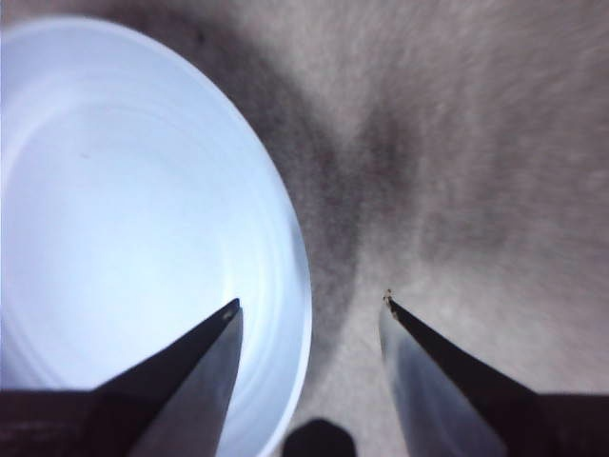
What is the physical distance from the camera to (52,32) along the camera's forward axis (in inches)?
6.76

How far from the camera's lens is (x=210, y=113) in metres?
0.17

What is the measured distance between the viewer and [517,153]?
0.469 feet

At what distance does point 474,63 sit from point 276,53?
72 mm

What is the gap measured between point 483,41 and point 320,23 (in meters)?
0.06

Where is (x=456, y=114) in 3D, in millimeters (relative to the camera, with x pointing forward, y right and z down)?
(147, 49, -38)

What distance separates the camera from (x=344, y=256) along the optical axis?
0.552 feet

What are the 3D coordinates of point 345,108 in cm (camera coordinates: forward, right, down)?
(15.9, 1.3, -4.4)

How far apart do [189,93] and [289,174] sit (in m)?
0.05

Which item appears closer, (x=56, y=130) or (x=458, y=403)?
(x=458, y=403)

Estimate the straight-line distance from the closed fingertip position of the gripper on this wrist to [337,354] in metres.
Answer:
0.06

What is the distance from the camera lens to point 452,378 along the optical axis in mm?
85

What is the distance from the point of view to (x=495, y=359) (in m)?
0.15

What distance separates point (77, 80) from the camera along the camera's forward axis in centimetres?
18.1

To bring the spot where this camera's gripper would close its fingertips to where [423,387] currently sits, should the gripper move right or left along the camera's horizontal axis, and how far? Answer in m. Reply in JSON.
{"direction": "right", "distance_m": 0.024}

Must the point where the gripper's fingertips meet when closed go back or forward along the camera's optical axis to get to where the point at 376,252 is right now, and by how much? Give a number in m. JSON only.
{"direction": "forward", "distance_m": 0.041}

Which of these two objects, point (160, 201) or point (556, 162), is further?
point (160, 201)

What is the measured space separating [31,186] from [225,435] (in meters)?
0.15

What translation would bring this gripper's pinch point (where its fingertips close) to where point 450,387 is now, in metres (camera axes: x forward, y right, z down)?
(-0.039, 0.026, 0.002)

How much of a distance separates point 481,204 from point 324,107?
0.07 m

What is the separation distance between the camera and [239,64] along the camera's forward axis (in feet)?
0.56

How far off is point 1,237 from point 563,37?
25.7 centimetres

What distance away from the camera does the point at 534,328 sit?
15.0 centimetres

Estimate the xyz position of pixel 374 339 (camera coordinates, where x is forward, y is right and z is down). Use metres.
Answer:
(0.170, 0.025, 0.044)

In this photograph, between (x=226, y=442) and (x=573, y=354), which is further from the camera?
(x=226, y=442)

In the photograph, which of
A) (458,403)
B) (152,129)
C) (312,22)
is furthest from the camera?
(152,129)

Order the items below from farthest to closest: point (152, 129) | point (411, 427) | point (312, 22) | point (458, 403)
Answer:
point (152, 129)
point (312, 22)
point (411, 427)
point (458, 403)
